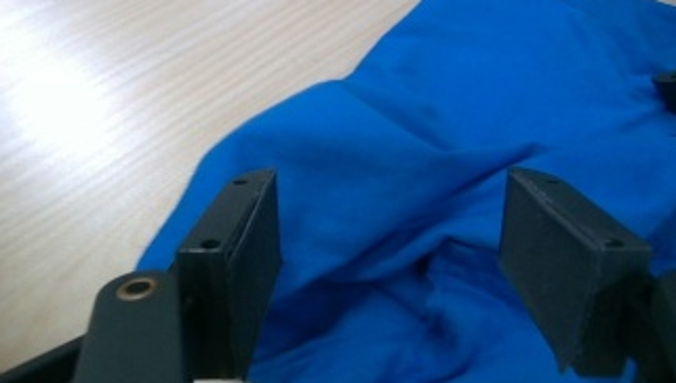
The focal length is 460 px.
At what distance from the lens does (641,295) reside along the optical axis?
0.069 m

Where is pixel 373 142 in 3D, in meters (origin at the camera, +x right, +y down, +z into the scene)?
(0.014, -0.019, 0.170)

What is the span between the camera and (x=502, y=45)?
0.252 metres

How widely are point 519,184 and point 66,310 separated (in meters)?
0.189

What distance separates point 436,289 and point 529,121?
10.2 centimetres

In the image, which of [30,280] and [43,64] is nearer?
[30,280]

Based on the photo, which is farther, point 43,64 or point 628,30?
point 43,64

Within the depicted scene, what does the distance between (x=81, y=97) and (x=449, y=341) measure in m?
0.241

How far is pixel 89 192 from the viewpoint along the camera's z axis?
0.753 ft

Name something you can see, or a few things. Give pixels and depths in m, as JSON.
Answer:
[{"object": "cloth", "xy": [455, 177], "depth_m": 0.185}]

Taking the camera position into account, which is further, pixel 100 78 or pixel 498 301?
pixel 100 78

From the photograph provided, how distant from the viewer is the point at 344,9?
0.959 feet

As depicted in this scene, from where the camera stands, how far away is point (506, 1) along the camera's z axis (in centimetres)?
26.9

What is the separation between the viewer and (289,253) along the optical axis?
16.7cm

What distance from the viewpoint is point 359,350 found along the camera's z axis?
0.559ft

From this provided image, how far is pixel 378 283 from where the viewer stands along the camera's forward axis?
18.1 cm

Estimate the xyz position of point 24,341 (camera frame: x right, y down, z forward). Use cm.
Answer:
(-12.6, 6.0, 19.1)

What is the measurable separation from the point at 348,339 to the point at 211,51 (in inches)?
7.70
